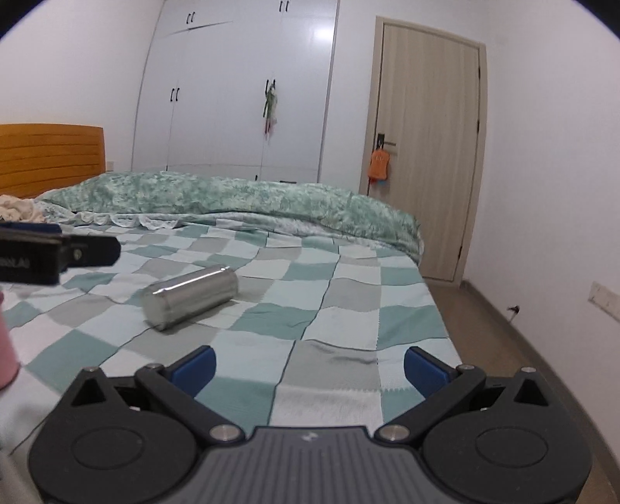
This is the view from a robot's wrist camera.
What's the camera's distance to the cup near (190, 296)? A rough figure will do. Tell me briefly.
37 cm.
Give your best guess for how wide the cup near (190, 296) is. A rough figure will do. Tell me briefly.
Approximately 6 cm.
